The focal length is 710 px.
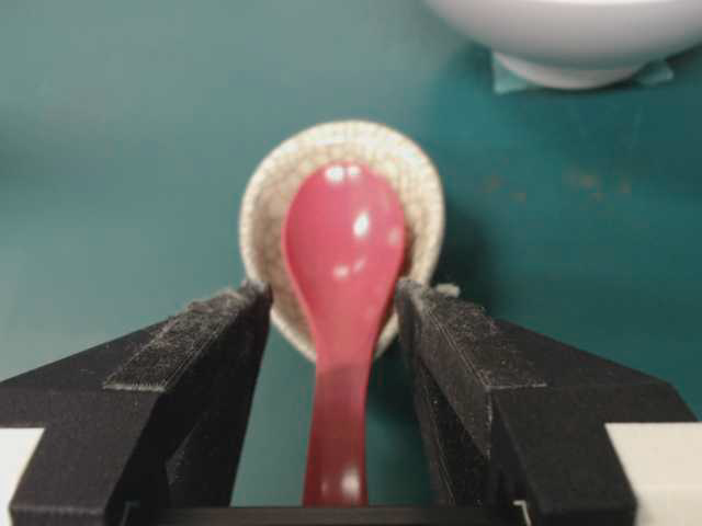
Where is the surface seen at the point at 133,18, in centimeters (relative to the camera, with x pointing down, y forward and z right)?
(-12.1, 33.9, -10.1)

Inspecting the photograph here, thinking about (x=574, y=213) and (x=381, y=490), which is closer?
(x=381, y=490)

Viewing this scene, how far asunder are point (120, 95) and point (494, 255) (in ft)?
0.582

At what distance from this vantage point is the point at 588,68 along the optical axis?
0.234 m

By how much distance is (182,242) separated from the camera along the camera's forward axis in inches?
10.03

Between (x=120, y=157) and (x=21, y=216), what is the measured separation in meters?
0.044

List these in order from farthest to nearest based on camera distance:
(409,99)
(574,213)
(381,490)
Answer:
(409,99) > (574,213) > (381,490)

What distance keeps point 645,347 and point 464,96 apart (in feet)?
0.402

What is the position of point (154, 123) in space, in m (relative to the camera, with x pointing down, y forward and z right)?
(-0.062, 0.294, -0.079)

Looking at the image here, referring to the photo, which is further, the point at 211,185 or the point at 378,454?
the point at 211,185

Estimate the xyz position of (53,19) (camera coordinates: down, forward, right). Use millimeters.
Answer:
(-124, 346, -142)

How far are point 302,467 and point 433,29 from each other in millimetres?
198

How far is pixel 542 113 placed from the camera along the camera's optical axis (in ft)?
0.885

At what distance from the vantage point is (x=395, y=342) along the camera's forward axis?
0.221 m

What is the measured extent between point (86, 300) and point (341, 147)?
0.336 ft

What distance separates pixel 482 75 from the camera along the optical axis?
28.6 centimetres

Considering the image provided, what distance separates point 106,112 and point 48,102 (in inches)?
1.17

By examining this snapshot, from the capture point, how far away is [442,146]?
0.874 feet

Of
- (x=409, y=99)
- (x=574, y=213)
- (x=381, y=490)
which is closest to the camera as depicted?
(x=381, y=490)

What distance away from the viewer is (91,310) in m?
0.242

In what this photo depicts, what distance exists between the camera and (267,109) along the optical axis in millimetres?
290

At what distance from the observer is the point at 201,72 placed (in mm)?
309
